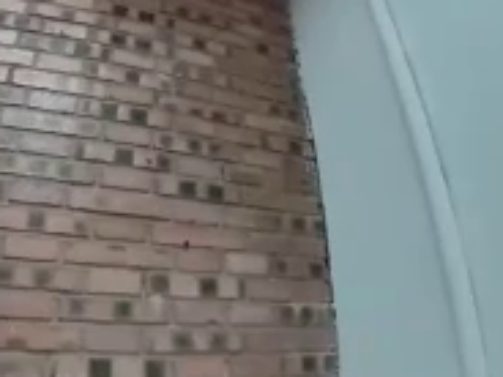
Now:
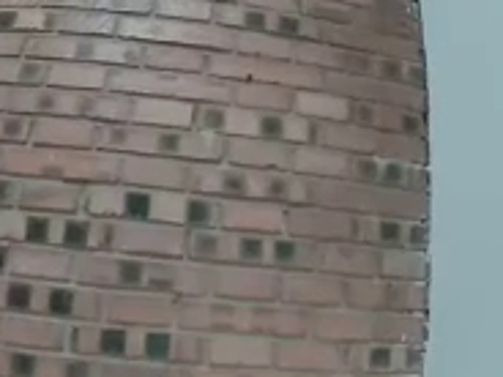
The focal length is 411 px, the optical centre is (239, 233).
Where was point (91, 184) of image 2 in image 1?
[55, 354]
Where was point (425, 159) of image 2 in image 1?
[329, 298]
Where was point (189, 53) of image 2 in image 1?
[133, 222]
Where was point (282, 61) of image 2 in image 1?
[212, 226]
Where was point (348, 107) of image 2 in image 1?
[268, 263]
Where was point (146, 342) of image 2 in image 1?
out of view
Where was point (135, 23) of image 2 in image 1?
[81, 193]
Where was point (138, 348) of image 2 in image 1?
out of view
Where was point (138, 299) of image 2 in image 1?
out of view
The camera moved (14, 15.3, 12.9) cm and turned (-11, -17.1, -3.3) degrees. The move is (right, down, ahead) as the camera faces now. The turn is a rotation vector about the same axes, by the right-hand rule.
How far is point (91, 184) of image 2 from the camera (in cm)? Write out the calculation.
Same point in image 1: (55, 354)
Lens distortion: too large to triangulate
Depth by eye ≈ 70.6 cm
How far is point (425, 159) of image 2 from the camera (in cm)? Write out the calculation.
Same point in image 1: (329, 298)
Lens distortion: too large to triangulate
Depth by eye ≈ 80.6 cm
